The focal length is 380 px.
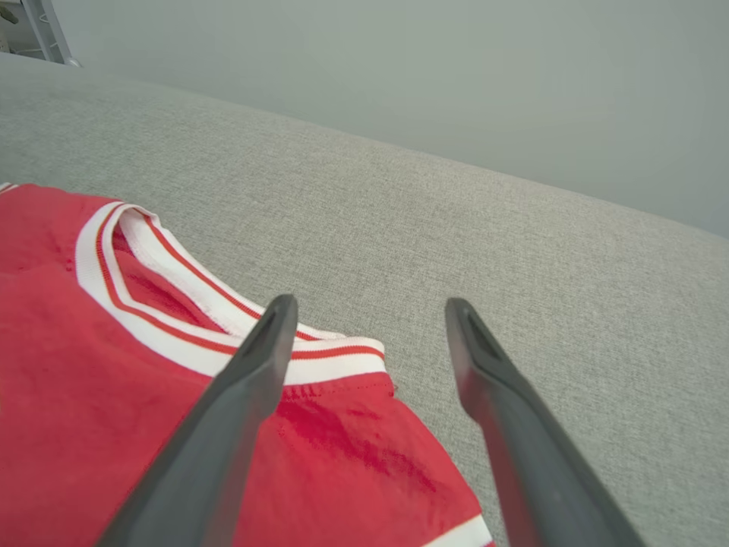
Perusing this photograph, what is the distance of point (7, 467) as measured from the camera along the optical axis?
0.101 metres

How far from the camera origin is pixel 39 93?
313 millimetres

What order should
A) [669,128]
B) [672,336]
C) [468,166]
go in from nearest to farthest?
[672,336] < [468,166] < [669,128]

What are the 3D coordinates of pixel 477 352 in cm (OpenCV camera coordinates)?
(2.5, 1.8, 8.5)

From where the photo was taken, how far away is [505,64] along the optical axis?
440 mm

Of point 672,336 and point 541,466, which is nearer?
point 541,466

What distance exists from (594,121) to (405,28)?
0.842ft

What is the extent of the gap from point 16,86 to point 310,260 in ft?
1.149

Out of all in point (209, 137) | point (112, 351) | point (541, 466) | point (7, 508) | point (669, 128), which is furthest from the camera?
point (669, 128)

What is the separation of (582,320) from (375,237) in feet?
0.424

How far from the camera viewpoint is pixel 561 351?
0.195 m

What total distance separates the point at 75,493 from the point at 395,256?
17.6 cm

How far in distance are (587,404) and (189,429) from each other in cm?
17.9

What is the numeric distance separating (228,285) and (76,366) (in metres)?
0.082

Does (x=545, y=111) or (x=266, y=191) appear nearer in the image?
(x=266, y=191)

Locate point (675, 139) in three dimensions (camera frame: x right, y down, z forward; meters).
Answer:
(0.366, -0.158, 0.433)

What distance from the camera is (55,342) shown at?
0.389 feet

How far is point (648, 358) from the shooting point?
201 millimetres

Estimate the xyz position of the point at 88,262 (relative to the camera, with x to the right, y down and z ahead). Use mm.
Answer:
(-133, -5, 174)

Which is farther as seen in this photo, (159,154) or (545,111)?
(545,111)

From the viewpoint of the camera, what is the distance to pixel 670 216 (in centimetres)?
49.4

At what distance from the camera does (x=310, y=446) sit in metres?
0.140

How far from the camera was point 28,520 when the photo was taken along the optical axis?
95mm
